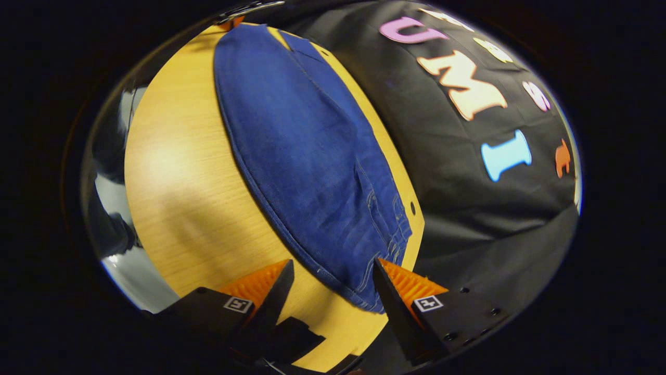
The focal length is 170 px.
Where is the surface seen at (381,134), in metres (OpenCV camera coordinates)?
(0.175, -0.238, 0.560)

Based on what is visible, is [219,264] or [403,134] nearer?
[219,264]

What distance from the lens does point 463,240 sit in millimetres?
622

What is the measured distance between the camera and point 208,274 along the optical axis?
0.085 meters

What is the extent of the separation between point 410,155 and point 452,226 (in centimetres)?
45.0

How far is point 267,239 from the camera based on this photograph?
13.9cm

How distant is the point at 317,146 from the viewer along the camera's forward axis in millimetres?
219

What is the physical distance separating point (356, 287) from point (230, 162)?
0.738 feet

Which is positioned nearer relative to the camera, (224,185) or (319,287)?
(224,185)

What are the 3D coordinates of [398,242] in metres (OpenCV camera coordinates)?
(0.146, 0.131, 0.337)

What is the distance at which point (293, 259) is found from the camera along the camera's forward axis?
15.3cm

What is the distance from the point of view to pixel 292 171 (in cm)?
17.9

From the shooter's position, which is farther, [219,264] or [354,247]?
[354,247]

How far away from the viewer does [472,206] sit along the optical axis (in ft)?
1.789

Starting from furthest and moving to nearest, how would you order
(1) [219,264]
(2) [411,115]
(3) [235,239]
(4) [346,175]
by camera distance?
(2) [411,115]
(4) [346,175]
(3) [235,239]
(1) [219,264]

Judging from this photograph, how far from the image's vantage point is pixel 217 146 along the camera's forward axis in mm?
124

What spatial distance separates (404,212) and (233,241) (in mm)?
438

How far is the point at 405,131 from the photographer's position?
0.596 metres

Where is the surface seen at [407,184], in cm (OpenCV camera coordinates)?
(29.4, -3.1, 61.6)

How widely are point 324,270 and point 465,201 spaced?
708mm

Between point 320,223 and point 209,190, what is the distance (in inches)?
4.97

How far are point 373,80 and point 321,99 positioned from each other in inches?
20.24

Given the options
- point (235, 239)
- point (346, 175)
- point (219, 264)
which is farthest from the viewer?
point (346, 175)
